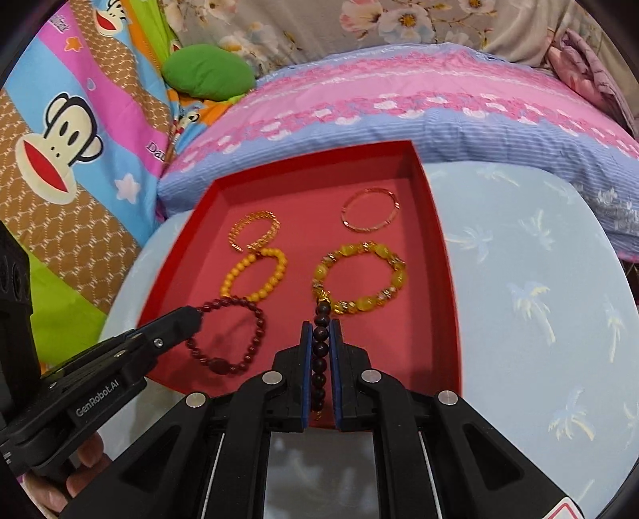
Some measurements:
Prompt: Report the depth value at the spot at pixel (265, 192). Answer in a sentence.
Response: The spot at pixel (265, 192) sits 29.2 cm from the camera.

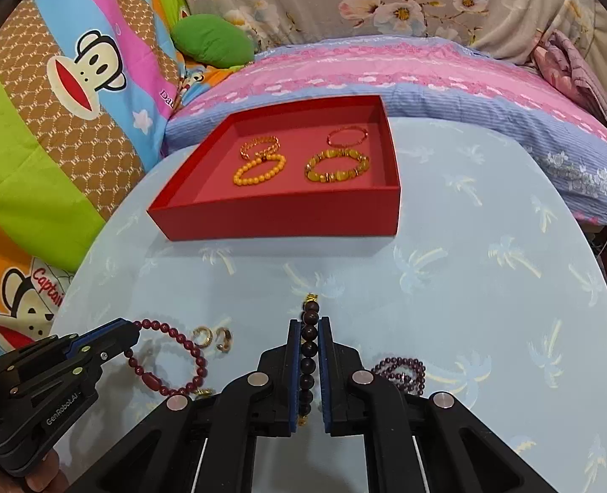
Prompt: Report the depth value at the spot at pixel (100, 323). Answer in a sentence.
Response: The spot at pixel (100, 323) sits 21.6 cm from the camera.

